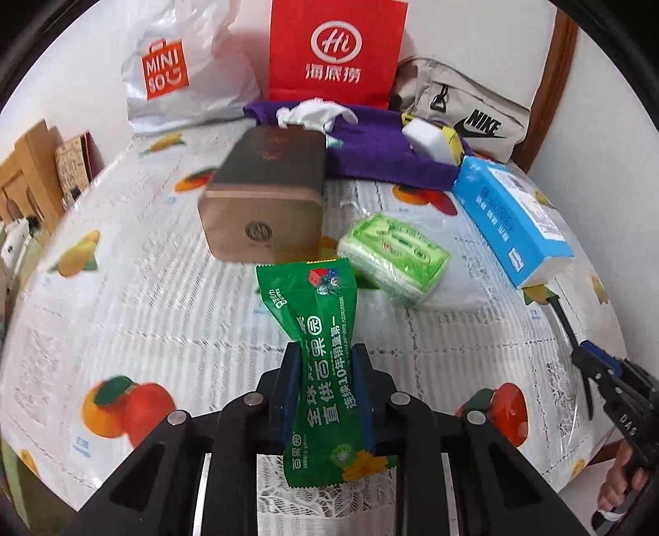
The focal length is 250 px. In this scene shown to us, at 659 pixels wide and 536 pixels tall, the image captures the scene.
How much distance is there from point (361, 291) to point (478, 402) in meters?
0.118

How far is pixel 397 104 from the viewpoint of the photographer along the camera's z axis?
40.6cm

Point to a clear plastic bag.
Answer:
[453,285]

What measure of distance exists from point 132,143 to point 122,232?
0.294m

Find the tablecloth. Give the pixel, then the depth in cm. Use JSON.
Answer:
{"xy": [124, 289], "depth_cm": 15.3}

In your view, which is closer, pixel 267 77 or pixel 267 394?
pixel 267 394

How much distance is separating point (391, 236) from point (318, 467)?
152mm

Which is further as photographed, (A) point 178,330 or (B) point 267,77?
(B) point 267,77

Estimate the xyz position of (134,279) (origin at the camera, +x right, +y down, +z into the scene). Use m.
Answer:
(-0.151, -0.005, 0.159)

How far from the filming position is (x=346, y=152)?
232 millimetres

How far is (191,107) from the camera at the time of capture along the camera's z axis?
294mm

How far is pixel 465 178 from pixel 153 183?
37.2cm

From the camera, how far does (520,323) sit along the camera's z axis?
0.586 feet

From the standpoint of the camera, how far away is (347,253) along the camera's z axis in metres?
0.173

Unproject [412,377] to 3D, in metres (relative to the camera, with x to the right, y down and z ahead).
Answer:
(0.055, 0.057, 0.146)

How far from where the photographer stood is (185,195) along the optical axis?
0.222m

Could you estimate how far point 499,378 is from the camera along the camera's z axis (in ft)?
0.488

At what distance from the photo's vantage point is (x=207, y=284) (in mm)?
167

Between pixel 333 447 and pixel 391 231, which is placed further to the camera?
pixel 391 231
